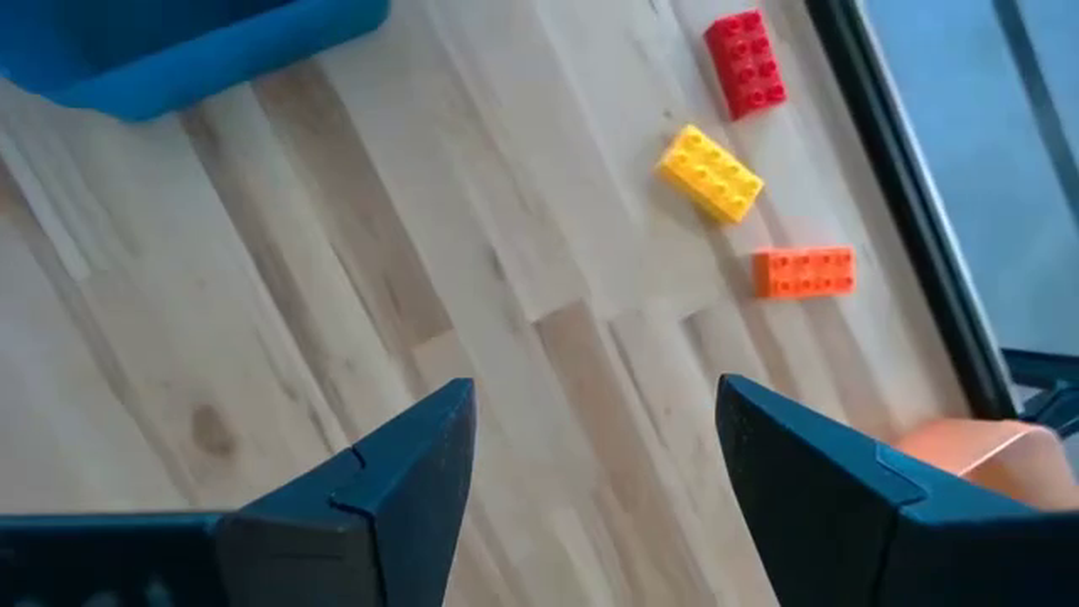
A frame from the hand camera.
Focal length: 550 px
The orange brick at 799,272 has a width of 33 millimeters.
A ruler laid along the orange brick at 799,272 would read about 68 millimeters.
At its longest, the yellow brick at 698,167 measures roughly 65 millimeters.
